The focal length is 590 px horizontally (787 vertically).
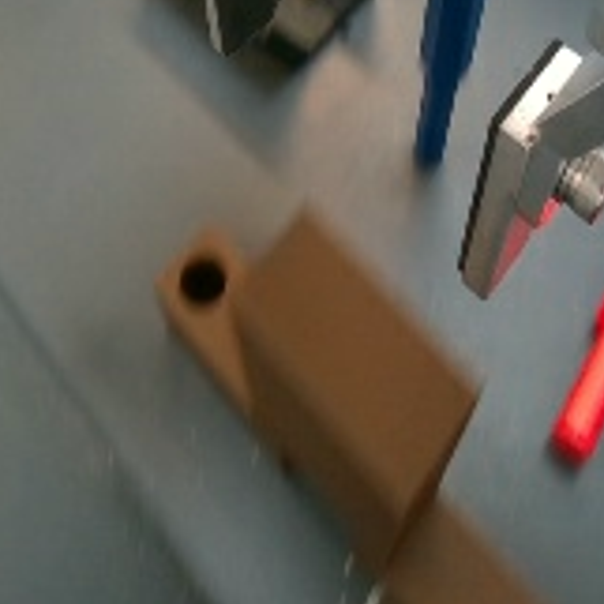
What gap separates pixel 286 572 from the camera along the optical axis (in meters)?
0.227

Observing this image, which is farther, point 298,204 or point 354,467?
point 298,204

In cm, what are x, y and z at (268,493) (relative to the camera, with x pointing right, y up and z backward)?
(-1.3, -5.7, -23.7)

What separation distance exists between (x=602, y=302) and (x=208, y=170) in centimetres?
19.2

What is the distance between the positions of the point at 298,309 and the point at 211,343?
8.3cm

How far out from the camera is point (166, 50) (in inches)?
12.68

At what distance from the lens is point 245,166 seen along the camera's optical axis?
29.3 cm

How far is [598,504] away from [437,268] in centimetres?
9.8

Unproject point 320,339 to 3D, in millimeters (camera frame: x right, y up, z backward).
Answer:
(5, -7, -147)

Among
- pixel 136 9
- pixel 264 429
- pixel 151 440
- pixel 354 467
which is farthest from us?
pixel 136 9

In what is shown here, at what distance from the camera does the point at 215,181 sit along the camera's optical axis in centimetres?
29.0

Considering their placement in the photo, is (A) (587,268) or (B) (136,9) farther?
(B) (136,9)

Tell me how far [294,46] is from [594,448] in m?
0.202

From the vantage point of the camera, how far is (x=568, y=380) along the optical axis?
24.7cm

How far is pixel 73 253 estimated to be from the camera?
0.914ft

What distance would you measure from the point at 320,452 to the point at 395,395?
0.032 meters

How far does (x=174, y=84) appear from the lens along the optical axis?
0.313 metres

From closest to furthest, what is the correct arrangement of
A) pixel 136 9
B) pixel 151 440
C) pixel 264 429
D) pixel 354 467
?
1. pixel 354 467
2. pixel 264 429
3. pixel 151 440
4. pixel 136 9

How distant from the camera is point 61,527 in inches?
8.04

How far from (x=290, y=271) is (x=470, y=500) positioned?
0.402 ft

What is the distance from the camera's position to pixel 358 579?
224mm

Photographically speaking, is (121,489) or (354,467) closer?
(354,467)

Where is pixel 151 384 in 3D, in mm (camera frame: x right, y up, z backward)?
(-64, -26, -254)
